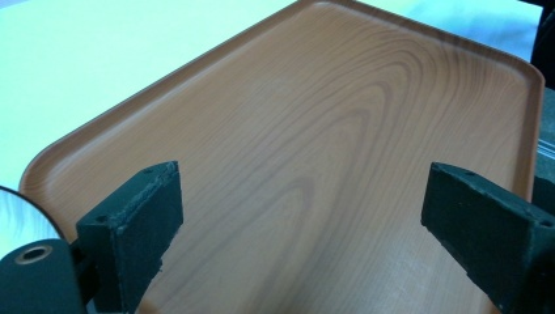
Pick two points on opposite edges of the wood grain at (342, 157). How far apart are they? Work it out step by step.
Real span ~ 34.4 cm
Endpoints: (35, 157), (533, 157)
Span in the image = 533 - 35 = 498 px
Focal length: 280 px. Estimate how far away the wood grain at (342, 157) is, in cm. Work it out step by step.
Depth = focal length * real span / span in the image = 280 * 34.4 / 498 = 19.3 cm
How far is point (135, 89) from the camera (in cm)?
23.8
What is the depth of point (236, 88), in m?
0.242
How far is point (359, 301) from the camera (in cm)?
14.2
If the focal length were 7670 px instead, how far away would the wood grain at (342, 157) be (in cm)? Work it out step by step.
Depth = focal length * real span / span in the image = 7670 * 34.4 / 498 = 529.8 cm
